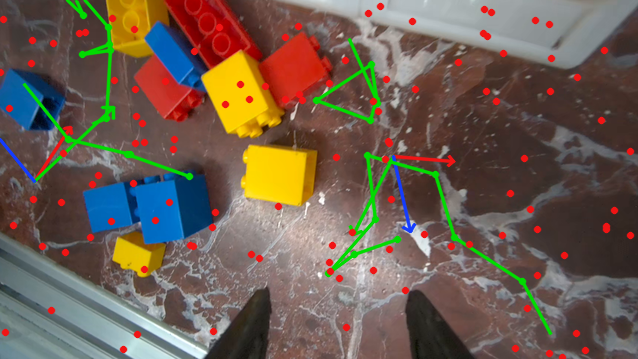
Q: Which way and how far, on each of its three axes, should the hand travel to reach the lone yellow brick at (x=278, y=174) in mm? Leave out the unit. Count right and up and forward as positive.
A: (-34, 8, 75)
